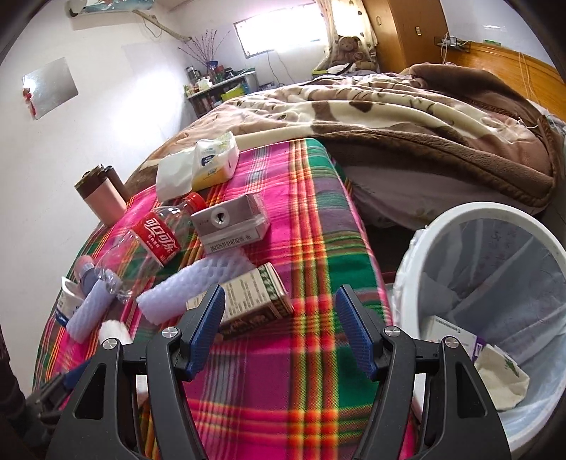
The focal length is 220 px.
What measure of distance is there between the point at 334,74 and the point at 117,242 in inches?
86.34

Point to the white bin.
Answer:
(495, 318)

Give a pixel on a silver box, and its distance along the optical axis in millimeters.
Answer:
(230, 222), 160 millimeters

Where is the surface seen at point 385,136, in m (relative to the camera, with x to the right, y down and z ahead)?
(0.208, -0.191, 0.353)

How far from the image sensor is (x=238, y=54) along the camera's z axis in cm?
182.4

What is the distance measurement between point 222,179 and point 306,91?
32.03 inches

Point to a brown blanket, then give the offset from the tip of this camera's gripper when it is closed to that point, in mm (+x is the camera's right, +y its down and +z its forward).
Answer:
(406, 117), offset (331, -340, 300)

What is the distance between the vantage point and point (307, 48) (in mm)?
1722

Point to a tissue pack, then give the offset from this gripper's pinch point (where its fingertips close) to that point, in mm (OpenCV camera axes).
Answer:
[212,163], offset (-95, -140, 163)

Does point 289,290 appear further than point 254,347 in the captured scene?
Yes

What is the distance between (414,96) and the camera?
1.497 ft

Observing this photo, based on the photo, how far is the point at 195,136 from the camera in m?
0.762

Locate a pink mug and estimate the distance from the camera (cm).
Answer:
[103, 197], 35.1 cm

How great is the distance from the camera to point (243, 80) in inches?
70.08

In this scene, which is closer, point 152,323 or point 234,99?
point 152,323

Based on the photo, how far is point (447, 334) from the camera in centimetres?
16.3

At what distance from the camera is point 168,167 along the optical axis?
0.319 metres

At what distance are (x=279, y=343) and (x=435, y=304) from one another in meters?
0.206

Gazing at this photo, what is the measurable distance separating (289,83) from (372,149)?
228.9 cm

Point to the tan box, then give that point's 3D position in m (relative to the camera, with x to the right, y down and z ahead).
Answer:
(247,301), at (-0.019, 0.042, 0.135)

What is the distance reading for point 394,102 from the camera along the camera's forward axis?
1.596 feet

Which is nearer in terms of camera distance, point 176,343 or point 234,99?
point 176,343

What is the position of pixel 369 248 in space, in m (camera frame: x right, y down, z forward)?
(0.080, 0.012, 0.178)
